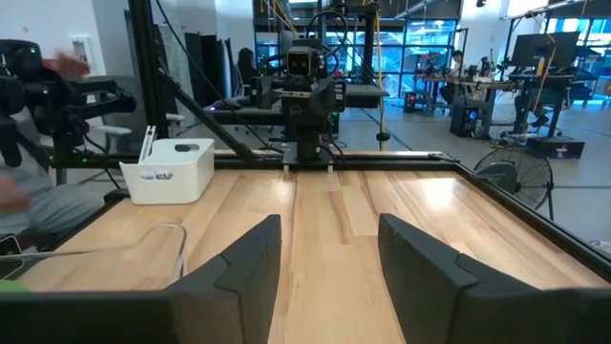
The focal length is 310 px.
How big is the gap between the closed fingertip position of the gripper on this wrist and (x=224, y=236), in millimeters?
394

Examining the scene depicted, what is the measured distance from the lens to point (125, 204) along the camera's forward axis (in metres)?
0.581

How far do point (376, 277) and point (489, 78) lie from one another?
5113 mm

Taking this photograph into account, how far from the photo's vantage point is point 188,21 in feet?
13.229

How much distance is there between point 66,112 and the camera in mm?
704

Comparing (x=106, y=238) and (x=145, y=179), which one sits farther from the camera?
(x=145, y=179)

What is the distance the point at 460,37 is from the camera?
4.670 m

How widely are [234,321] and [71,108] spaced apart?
2.795 ft

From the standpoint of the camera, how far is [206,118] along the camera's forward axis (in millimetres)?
736

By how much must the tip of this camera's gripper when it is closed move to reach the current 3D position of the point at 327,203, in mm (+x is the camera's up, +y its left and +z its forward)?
(-37, -38, 477)

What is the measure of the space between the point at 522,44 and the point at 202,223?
203.73 inches

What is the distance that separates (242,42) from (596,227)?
4.279 meters

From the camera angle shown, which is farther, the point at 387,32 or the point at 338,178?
the point at 387,32

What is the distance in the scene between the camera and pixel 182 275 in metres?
0.385

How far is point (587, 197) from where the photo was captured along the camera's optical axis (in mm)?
2729

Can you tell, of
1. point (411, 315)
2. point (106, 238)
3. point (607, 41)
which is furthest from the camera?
point (607, 41)

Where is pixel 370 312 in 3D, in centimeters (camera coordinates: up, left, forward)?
(-14.8, -7.3, 32.8)

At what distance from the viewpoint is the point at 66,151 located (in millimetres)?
768

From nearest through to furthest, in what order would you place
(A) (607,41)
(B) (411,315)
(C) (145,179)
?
(B) (411,315)
(C) (145,179)
(A) (607,41)

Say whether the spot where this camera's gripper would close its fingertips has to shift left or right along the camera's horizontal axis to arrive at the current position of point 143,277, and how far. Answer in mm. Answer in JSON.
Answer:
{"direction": "left", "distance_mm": 207}

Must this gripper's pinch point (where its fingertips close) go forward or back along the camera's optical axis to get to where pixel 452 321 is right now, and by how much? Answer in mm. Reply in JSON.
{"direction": "back", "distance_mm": 46}

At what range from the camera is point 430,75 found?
4.796 metres

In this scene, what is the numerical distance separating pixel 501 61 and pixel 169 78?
16.577 feet

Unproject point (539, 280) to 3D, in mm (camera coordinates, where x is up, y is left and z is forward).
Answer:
(-131, -293, 378)

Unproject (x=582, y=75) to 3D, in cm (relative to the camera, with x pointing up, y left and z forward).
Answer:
(138.1, -396.1, 433.4)

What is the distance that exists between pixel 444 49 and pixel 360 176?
16.165 ft

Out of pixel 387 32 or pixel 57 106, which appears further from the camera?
pixel 387 32
